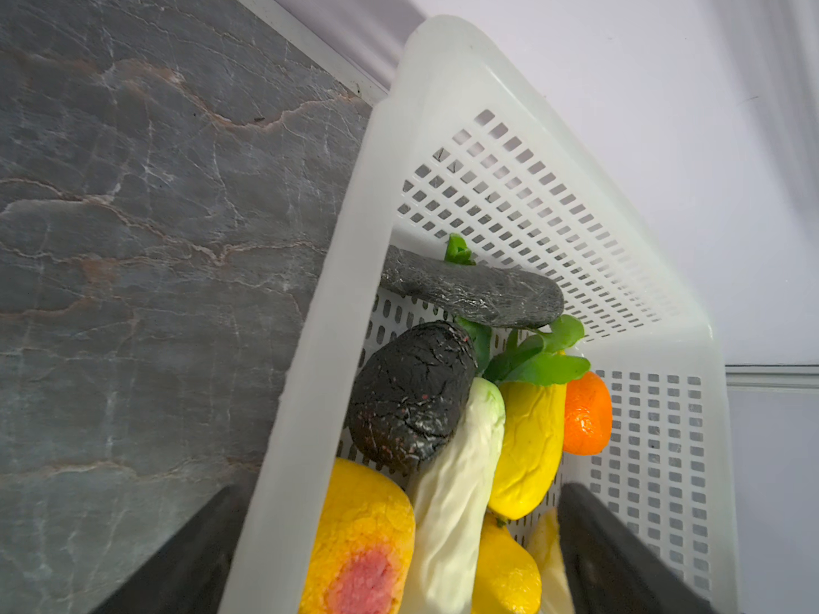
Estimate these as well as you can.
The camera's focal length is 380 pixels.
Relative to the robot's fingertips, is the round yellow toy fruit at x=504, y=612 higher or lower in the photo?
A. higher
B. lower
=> B
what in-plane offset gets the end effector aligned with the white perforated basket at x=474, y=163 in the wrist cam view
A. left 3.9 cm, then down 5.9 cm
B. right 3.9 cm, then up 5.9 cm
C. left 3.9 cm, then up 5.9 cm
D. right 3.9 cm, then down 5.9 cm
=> B
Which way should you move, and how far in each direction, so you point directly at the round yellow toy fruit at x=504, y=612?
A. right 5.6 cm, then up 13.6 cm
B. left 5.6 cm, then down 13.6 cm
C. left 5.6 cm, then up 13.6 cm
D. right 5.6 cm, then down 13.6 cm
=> D
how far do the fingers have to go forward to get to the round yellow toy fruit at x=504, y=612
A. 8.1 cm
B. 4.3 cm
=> B
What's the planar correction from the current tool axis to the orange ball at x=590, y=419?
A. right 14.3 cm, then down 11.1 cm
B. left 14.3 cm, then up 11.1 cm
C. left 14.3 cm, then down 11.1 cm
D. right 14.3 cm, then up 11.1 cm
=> A
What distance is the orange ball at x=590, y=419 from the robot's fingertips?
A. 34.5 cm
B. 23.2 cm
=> B
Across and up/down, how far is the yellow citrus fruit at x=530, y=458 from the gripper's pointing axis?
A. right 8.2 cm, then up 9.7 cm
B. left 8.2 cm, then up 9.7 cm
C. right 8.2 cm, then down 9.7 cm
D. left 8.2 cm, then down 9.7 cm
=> C
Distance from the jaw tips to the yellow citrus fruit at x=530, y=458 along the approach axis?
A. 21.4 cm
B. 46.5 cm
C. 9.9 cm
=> C
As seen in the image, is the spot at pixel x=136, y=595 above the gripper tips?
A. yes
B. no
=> B
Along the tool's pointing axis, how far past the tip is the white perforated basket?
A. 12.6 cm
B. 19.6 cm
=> A
